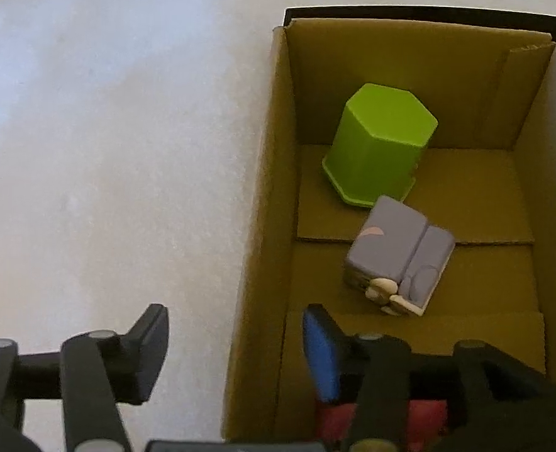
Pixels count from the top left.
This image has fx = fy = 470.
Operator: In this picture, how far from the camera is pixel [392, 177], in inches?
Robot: Depth: 9.4in.
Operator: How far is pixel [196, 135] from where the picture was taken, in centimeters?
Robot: 32.3cm or so.
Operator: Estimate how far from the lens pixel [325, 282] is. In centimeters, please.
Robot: 24.4cm from the camera.
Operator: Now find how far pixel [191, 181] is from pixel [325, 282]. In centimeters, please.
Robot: approx 11.5cm
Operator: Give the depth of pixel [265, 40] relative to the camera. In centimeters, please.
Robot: That's 37.4cm.
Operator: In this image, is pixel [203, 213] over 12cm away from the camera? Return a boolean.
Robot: True
